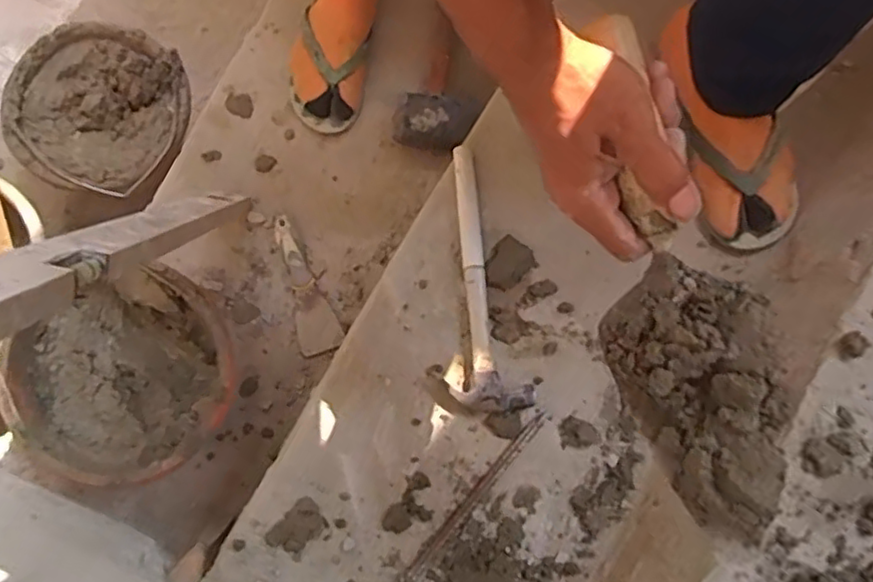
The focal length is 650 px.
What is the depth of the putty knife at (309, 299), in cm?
84.7
